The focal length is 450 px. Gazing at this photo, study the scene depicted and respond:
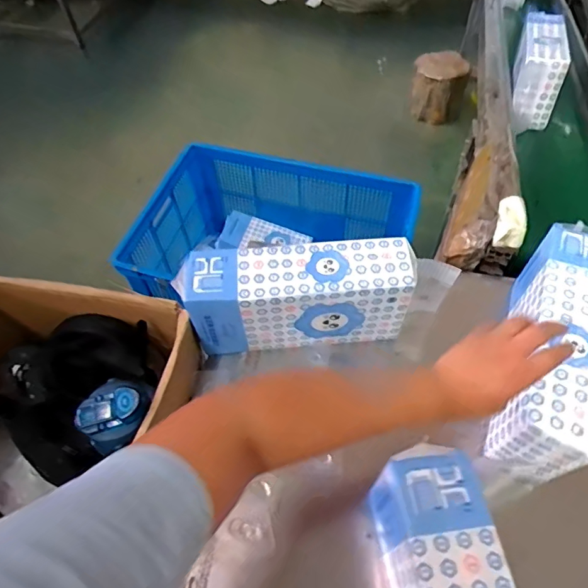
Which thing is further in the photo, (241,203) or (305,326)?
(241,203)

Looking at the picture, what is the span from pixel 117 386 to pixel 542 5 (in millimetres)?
2508

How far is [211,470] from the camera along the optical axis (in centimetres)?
33.3

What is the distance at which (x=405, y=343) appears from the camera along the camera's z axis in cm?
80.2

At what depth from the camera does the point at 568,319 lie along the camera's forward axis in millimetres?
588

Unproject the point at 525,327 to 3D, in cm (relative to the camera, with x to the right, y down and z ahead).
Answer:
(24.0, 3.4, 46.7)

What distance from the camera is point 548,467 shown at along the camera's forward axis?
570 millimetres

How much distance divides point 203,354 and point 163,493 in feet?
1.55

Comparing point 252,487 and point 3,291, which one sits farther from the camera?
point 3,291

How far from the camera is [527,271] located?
2.401 feet

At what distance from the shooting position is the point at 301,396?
0.38m

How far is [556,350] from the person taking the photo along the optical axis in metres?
0.45

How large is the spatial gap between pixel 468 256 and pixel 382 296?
0.32m

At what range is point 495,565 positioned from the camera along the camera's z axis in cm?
43.7

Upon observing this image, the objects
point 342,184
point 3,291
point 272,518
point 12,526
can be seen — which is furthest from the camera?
point 342,184

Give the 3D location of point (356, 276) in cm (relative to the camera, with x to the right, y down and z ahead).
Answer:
(8.8, -2.4, 63.7)

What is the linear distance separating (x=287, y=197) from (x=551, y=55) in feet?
3.69

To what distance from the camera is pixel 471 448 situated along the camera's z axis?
26.67 inches

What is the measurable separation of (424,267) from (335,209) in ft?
4.00

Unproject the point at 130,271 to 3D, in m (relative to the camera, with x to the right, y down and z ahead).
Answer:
(-0.538, -0.076, 1.492)

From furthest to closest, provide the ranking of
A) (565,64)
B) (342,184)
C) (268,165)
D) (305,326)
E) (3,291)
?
(268,165), (342,184), (565,64), (3,291), (305,326)

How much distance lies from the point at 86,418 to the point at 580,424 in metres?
0.61
